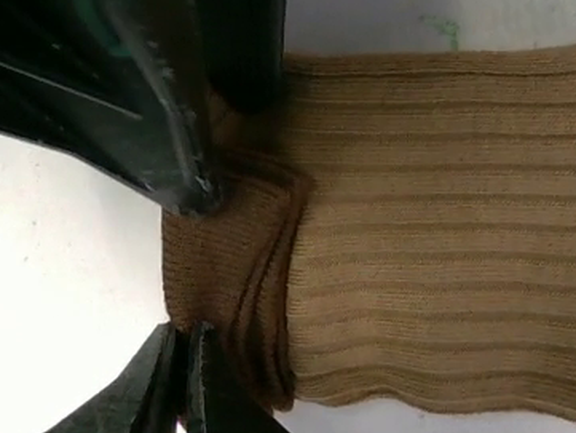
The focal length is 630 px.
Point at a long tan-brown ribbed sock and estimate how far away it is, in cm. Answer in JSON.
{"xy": [498, 253], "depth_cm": 13.0}
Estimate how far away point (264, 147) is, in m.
0.143
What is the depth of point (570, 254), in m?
0.124
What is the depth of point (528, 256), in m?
0.127
